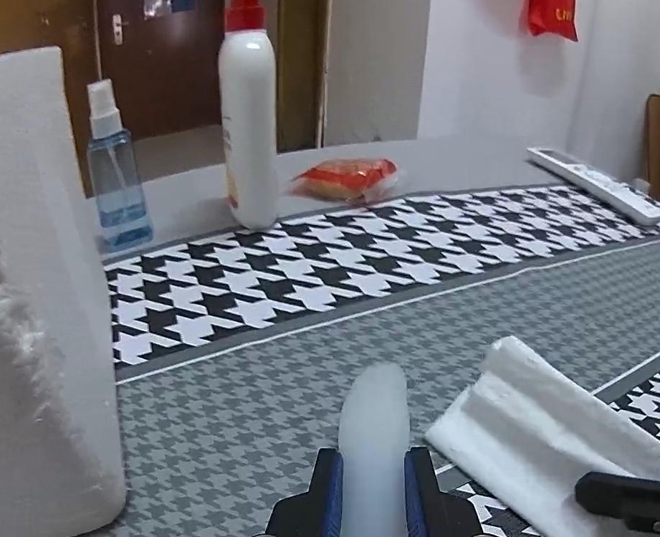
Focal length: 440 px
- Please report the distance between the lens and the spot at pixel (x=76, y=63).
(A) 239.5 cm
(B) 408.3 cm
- (A) 239.5 cm
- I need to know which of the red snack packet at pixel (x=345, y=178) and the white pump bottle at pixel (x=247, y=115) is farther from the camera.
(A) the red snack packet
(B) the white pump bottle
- (A) the red snack packet
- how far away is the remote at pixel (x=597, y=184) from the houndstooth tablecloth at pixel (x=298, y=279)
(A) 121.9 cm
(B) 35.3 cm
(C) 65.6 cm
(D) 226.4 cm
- (B) 35.3 cm
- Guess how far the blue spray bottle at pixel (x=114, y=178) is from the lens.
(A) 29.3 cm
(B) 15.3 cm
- (A) 29.3 cm
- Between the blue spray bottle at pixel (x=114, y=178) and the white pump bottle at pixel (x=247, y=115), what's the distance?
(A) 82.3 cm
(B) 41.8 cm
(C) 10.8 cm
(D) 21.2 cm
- (C) 10.8 cm
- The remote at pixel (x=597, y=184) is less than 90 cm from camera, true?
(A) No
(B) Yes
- (B) Yes
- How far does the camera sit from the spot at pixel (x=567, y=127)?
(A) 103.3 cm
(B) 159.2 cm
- (B) 159.2 cm
